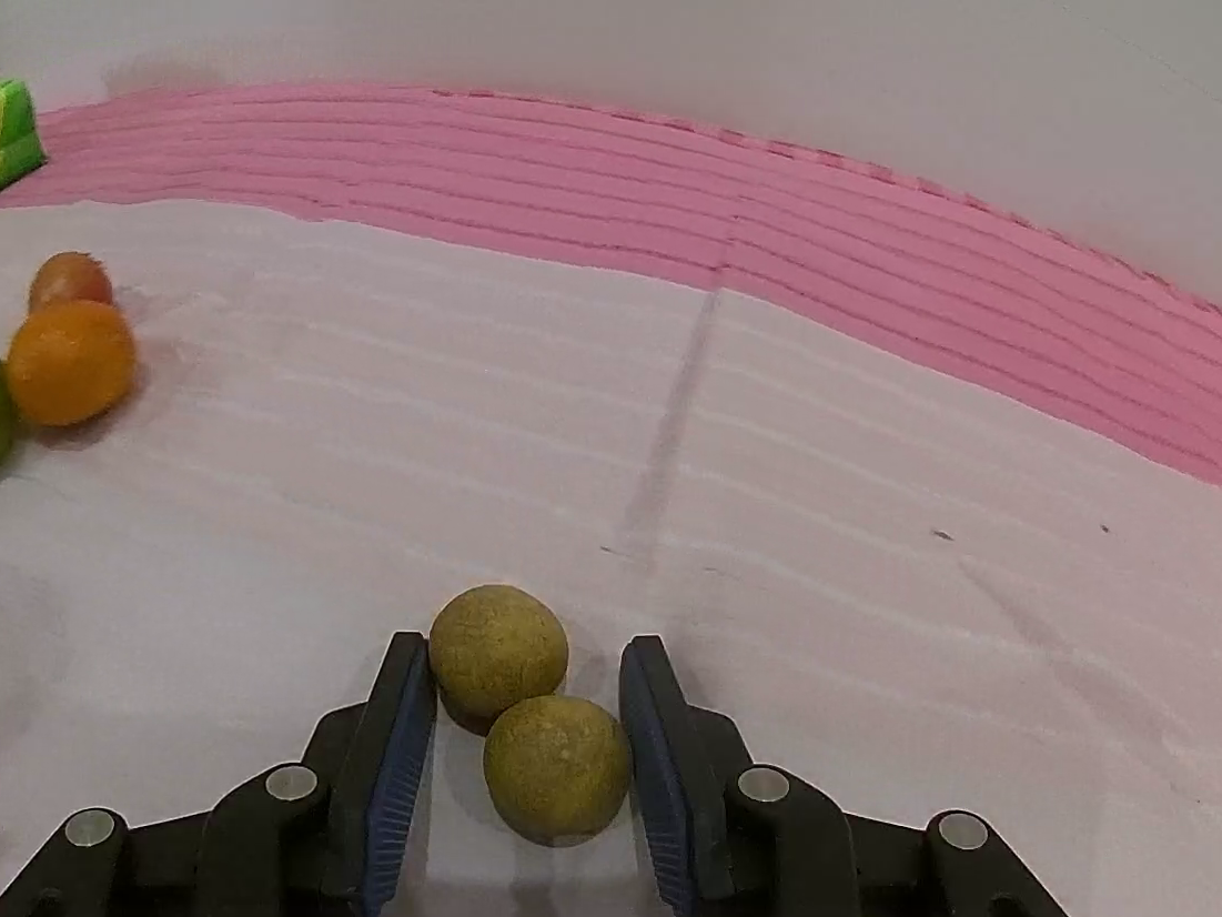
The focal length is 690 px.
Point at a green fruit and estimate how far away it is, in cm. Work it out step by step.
Location: (498, 648)
Opposite edges: (436, 679), (555, 617)
Apparent span = sqrt((555 - 436)**2 + (679 - 617)**2) = 134 px
True span ~ 2.3 cm
Depth = focal length * true span / apparent span = 690 * 2.3 / 134 = 11.8 cm
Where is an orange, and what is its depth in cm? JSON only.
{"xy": [67, 278], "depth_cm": 17.6}
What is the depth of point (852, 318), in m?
0.201
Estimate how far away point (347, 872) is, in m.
0.065
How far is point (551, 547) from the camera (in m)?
0.145
